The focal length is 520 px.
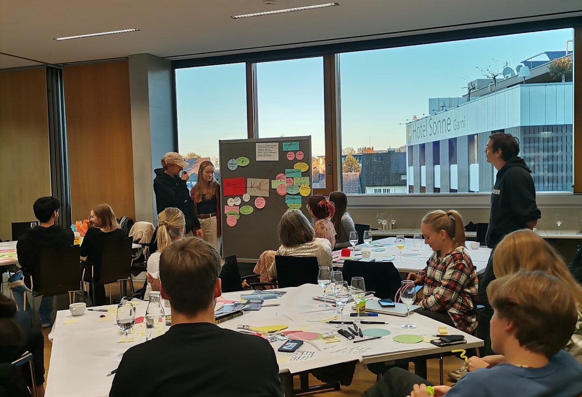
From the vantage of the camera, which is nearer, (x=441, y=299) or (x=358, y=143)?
(x=441, y=299)

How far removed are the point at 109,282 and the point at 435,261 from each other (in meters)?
3.61

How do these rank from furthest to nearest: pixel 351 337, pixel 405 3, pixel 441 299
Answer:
pixel 405 3 > pixel 441 299 > pixel 351 337

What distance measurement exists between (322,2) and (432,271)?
3.59 meters

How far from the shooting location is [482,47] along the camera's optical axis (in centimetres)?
716

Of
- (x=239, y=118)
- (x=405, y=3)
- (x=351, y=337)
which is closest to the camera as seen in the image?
(x=351, y=337)

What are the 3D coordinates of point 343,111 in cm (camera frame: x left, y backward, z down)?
(-80, -786, -133)

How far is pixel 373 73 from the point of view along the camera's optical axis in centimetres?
771

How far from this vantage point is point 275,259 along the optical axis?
410 centimetres

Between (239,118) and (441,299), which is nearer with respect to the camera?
(441,299)

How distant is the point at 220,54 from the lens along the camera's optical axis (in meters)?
8.21

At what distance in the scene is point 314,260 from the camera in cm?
397

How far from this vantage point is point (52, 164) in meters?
8.74

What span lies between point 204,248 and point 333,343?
3.09ft

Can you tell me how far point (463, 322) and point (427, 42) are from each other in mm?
5159

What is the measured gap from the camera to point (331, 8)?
6.00m

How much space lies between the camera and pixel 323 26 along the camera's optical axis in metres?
6.77

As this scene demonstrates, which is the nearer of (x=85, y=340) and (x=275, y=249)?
(x=85, y=340)

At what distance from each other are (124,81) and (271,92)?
236cm

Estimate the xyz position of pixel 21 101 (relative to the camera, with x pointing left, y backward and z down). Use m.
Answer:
(4.54, -8.72, -1.63)

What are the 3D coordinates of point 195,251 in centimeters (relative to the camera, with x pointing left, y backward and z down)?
(32, -173, 18)

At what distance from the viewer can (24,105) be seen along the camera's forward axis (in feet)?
28.6

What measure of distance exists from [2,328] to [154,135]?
604 centimetres
